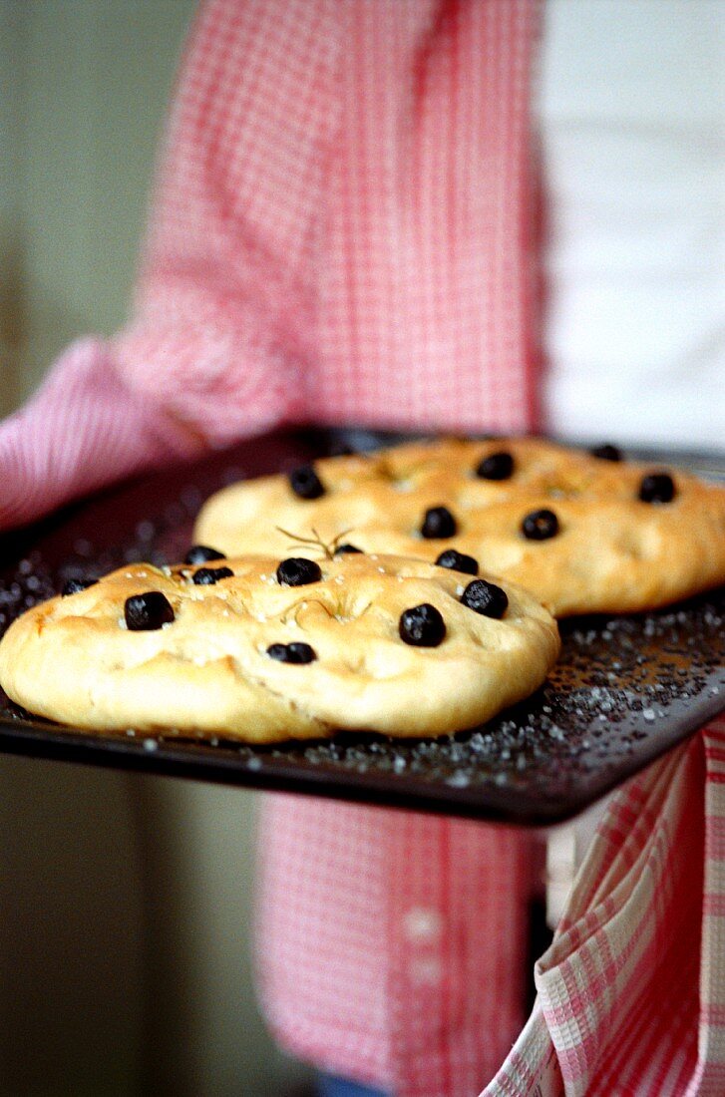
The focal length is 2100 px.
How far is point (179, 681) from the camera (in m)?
0.771
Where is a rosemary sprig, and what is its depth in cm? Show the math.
Position in the image: (316, 541)
Edge pixels: (275, 529), (339, 544)
Span in pixels = √((339 - 275)² + (544 - 529)²) = 66 px
Real span ≈ 2.8 cm
Depth = focal length · real span / span in pixels = 2100 · 2.8 / 66 = 89.1 cm
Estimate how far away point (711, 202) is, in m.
1.176
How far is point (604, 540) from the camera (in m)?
0.962
